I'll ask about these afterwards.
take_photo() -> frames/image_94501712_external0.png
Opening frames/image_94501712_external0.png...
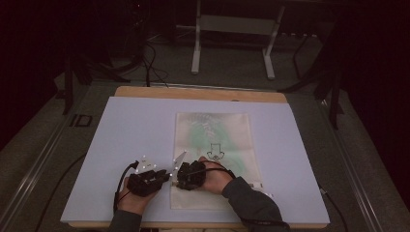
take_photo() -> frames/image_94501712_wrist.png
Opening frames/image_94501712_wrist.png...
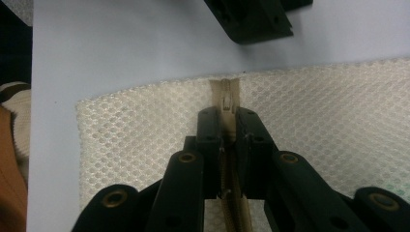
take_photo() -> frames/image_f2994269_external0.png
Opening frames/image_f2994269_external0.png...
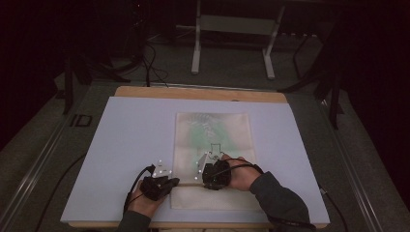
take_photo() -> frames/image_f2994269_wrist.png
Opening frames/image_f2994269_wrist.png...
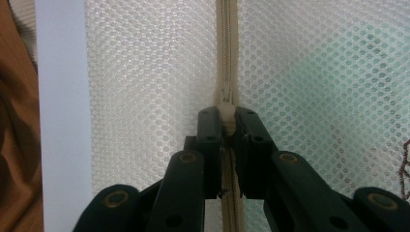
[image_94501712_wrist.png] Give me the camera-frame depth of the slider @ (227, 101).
around 10.1 cm
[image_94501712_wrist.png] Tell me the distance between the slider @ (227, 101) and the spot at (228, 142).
around 2.0 cm
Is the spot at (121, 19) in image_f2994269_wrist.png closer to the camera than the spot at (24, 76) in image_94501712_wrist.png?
yes
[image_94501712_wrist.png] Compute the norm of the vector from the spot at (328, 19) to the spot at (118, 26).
around 12.9 cm
